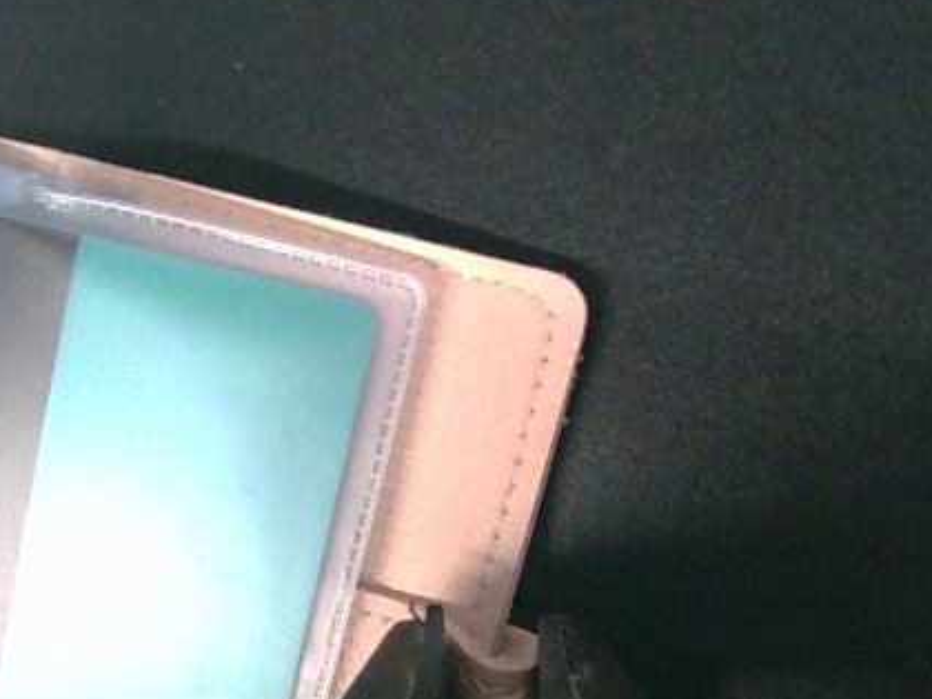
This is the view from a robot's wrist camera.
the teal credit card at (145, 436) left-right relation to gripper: Left
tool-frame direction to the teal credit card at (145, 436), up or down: Up
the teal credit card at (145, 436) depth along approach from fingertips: 1.4 cm
